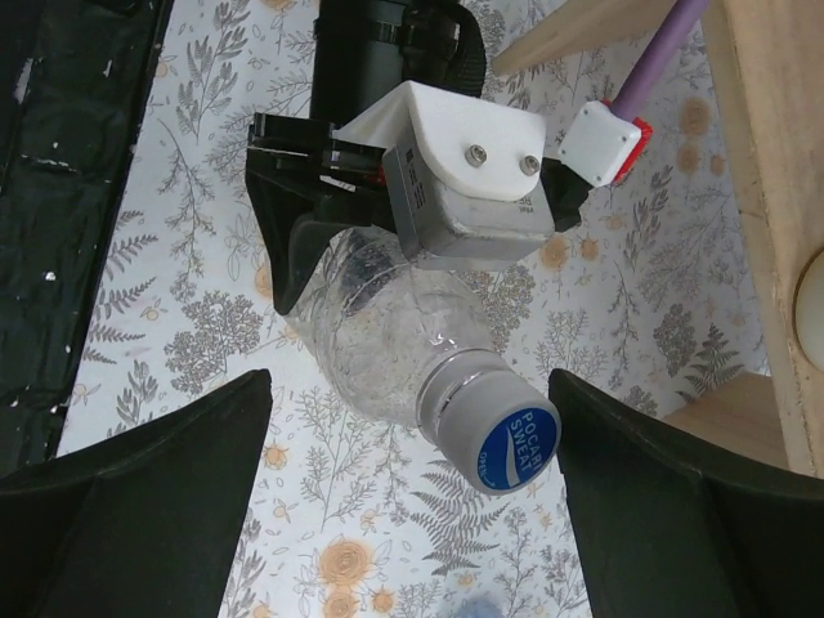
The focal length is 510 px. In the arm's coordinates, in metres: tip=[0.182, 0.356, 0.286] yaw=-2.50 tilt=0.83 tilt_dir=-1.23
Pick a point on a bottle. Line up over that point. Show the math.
Bottle: at (395, 334)
Spot straight below the gripper: (407, 379)
Error right in the picture ≈ -0.002 m
Error up in the picture ≈ 0.013 m
Picture right, in the arm's axes = (cos(yaw), sin(yaw)) = (cos(-2.50), sin(-2.50)) = (-0.801, -0.598)
Picture up, in the arm's axes = (-sin(yaw), cos(yaw)) = (0.598, -0.801)
Move = error right × picture right + error up × picture up = -0.002 × (-0.801, -0.598) + 0.013 × (0.598, -0.801) = (0.009, -0.009) m
Target = tip + move = (0.182, 0.356) + (0.009, -0.009) = (0.191, 0.347) m
Length of the move = √(0.009² + (-0.009)²) = 0.013 m
Already lined up (within 0.02 m)? 0.013 < 0.02, so yes
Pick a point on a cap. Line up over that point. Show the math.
Cap: at (498, 428)
Spot straight below the gripper: (407, 379)
Error right in the picture ≈ 0.012 m
Error up in the picture ≈ -0.007 m
Picture right, in the arm's axes = (cos(yaw), sin(yaw)) = (cos(-2.50), sin(-2.50)) = (-0.801, -0.598)
Picture up, in the arm's axes = (-sin(yaw), cos(yaw)) = (0.598, -0.801)
Move = error right × picture right + error up × picture up = 0.012 × (-0.801, -0.598) + (-0.007) × (0.598, -0.801) = (-0.014, -0.002) m
Target = tip + move = (0.182, 0.356) + (-0.014, -0.002) = (0.168, 0.354) m
Length of the move = √((-0.014)² + (-0.002)²) = 0.014 m
Already lined up (within 0.02 m)? 0.014 < 0.02, so yes
